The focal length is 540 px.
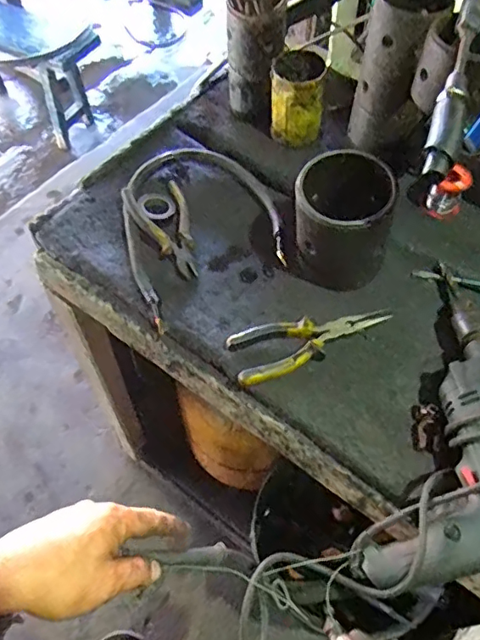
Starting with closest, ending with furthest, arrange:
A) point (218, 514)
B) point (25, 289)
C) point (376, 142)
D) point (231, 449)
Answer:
point (376, 142)
point (231, 449)
point (218, 514)
point (25, 289)

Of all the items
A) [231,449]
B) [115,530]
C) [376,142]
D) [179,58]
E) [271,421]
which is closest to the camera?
[115,530]

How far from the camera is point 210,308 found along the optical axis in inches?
25.56

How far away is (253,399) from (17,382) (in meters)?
0.965

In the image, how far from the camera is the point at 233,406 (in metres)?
0.642

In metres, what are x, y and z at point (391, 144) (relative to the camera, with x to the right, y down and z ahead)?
(0.199, -0.231, 0.691)

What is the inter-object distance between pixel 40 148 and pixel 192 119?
1.450m

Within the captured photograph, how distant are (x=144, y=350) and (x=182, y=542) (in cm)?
26.9

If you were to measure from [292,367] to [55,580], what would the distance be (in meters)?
0.311

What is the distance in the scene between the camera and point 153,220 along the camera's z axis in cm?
71.7

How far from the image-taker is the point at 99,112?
214.3 centimetres

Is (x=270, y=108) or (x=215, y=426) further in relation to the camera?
(x=215, y=426)

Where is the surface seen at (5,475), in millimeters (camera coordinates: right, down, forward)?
(-547, 364, 1291)

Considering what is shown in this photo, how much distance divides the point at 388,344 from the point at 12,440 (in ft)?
3.413

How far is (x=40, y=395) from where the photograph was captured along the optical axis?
54.41 inches

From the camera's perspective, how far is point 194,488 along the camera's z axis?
1250mm

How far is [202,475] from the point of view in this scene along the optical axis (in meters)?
1.248

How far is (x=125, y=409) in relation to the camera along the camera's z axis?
1.047m

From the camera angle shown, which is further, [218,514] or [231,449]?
[218,514]

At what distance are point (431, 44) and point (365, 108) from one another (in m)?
0.136

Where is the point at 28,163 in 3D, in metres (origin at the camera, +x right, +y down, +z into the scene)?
(-0.789, -0.587, 2.012)

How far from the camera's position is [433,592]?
80.9 cm
